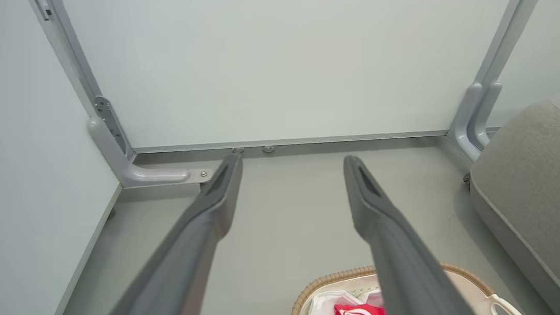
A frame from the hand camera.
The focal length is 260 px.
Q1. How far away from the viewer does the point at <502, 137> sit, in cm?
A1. 48.5 centimetres.

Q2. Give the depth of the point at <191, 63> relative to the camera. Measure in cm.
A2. 56.4 centimetres.

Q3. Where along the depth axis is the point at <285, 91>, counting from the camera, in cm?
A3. 63.0 centimetres.

